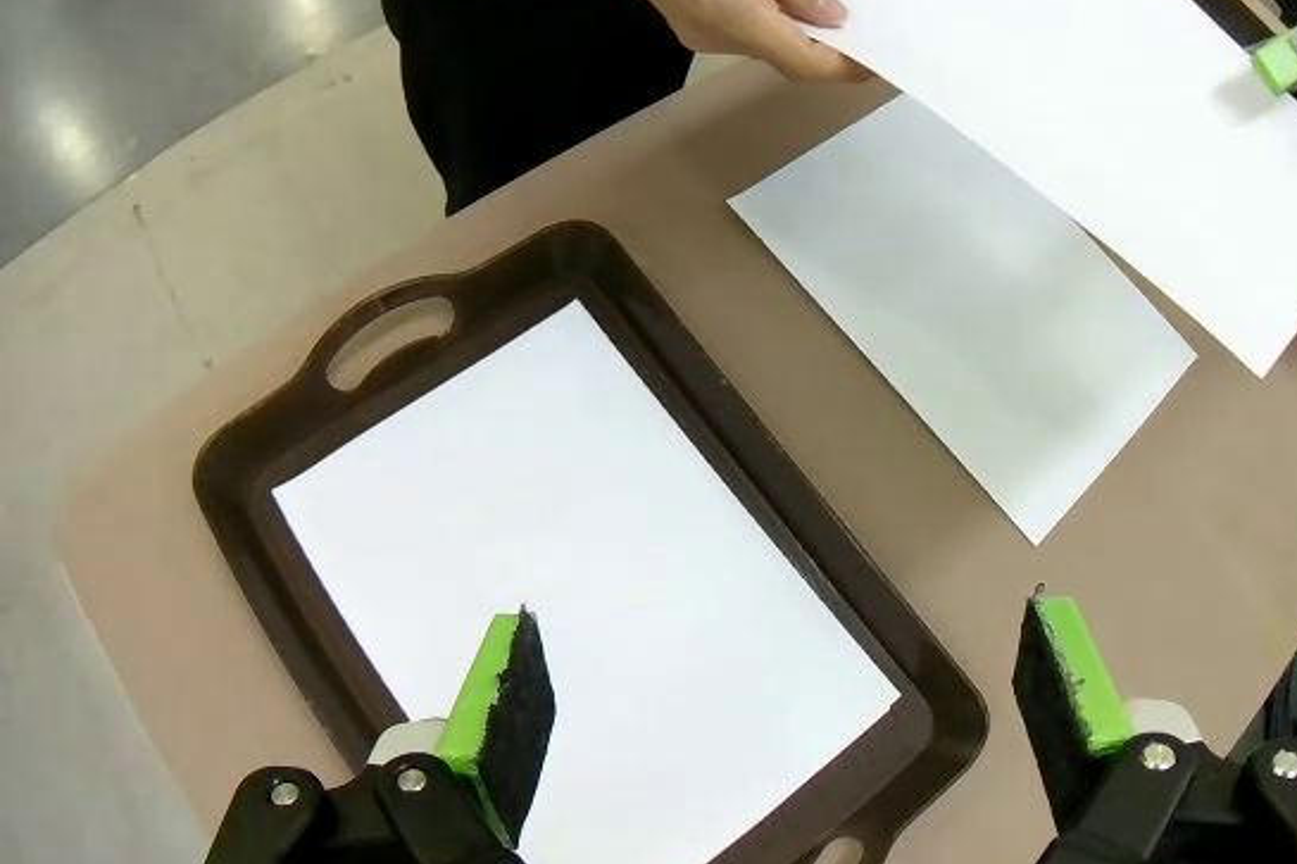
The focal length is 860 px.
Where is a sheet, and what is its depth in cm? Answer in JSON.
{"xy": [1003, 322], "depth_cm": 56.4}
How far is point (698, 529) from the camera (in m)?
0.467
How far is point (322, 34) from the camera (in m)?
1.612
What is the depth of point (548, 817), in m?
0.389
